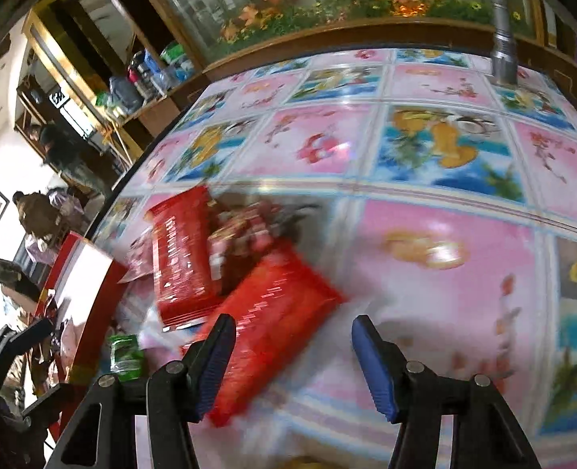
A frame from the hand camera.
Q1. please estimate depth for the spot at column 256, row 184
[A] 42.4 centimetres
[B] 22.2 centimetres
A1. B

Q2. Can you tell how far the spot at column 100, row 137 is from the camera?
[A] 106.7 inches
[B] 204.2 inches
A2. A

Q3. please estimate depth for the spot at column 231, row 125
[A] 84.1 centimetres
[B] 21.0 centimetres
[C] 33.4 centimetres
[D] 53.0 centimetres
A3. C

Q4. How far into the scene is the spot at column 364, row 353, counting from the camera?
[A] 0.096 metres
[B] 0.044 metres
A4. A

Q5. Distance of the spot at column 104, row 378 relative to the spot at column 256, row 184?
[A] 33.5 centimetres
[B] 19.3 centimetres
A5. B

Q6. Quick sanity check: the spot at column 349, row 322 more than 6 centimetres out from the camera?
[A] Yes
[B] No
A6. A

